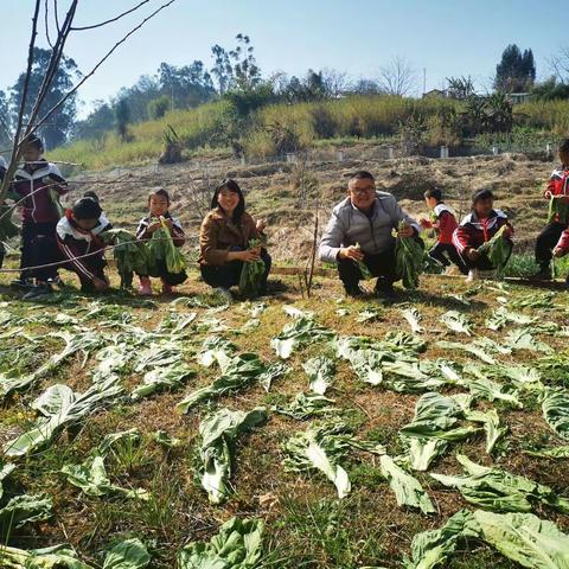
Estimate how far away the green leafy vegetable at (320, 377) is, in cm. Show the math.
Opposite edges: (320, 355), (320, 395)
Physical span ≈ 26.8 cm
Span in the image = 395 - 355 = 40 px
Focal length ≈ 520 px
Depth = focal length × physical span / span in the image = 520 × 26.8 / 40 = 348.4 cm
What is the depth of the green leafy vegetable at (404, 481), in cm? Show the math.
Opposite edges: (385, 454), (425, 514)
Physical span ≈ 31.2 cm
Span in the image = √((425 - 385)² + (514 - 454)²) = 72 px
Depth = focal length × physical span / span in the image = 520 × 31.2 / 72 = 225.3 cm
